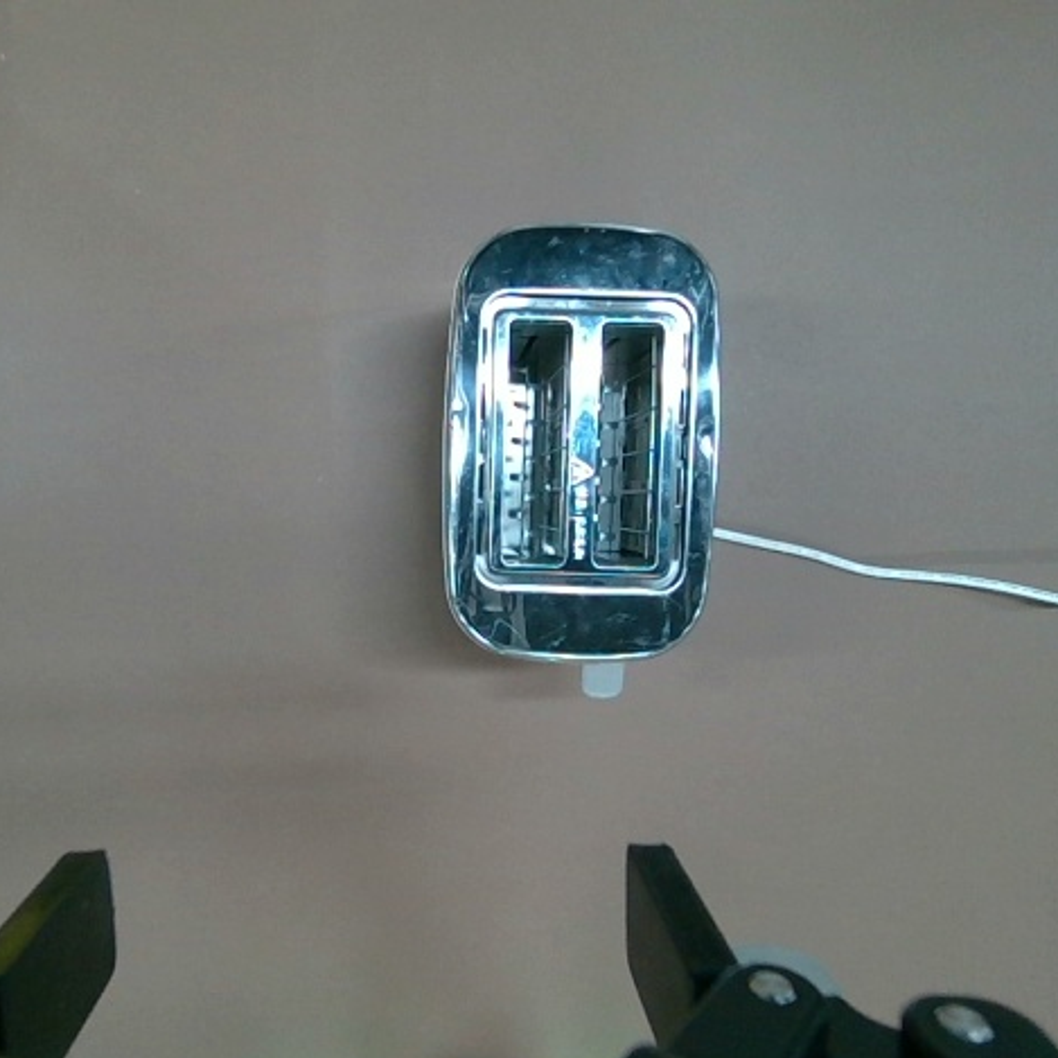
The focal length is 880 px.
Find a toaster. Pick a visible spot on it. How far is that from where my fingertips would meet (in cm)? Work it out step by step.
Where the fingertips would meet: at (369, 862), depth ≈ 16.4 cm
Toaster: at (585, 441), depth ≈ 50.0 cm
Forward = object depth - fingertip depth = 50.0 - 16.4 = 33.6 cm
Right of the fingertips ≈ 10.1 cm
Down from the fingertips ≈ -11.9 cm
Total distance = √(forward² + right² + down²) = √(33.6² + 10.1² + (-11.9)²) = 37.0 cm
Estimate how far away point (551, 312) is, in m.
0.494
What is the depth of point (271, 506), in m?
0.686
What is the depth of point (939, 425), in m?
0.673
